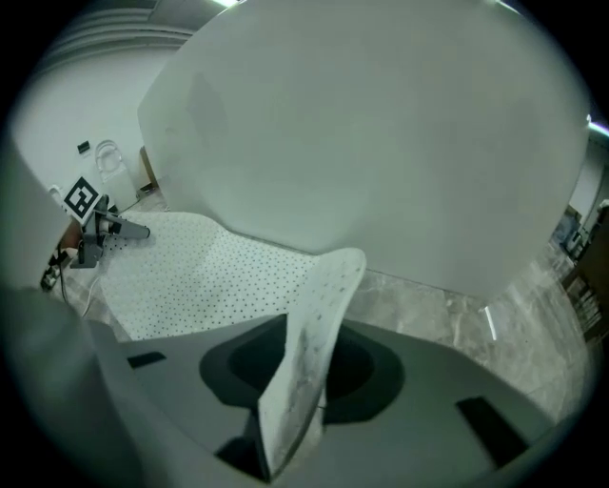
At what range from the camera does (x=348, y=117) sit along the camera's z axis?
0.17m

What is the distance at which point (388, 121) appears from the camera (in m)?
0.15

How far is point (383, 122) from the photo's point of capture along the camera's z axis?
15.9 cm
